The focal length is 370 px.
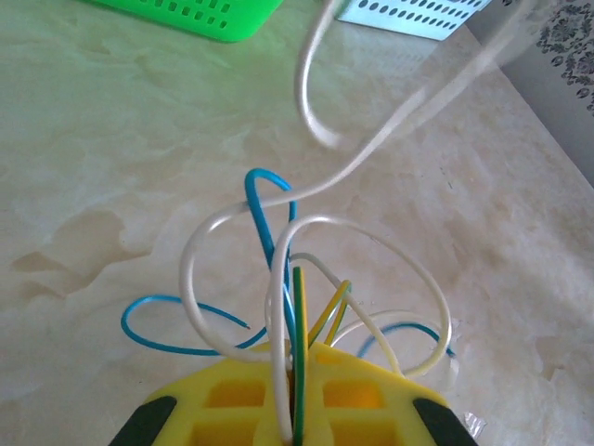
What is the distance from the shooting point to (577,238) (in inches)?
15.28

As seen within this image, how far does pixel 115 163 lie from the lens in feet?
0.526

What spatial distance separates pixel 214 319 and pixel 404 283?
121 millimetres

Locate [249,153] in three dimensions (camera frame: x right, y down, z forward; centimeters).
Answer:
(-2.3, -4.0, 20.3)

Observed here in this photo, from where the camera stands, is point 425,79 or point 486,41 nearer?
point 425,79

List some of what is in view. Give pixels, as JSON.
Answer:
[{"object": "cables", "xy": [278, 307]}]

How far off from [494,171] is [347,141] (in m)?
0.190

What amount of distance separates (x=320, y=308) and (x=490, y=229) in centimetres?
19.7

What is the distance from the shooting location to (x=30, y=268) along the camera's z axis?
127 mm

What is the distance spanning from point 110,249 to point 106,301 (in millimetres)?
21

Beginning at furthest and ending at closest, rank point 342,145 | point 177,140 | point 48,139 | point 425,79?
point 425,79, point 342,145, point 177,140, point 48,139

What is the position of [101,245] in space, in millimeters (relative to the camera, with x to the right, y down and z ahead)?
(-74, 8, 142)

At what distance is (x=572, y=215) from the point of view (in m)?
0.411

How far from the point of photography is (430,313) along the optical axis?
0.720ft

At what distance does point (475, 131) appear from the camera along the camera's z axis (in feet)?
1.233

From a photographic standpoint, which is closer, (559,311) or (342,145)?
(342,145)

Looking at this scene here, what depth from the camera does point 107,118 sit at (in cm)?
16.8

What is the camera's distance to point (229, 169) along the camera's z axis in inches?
7.53
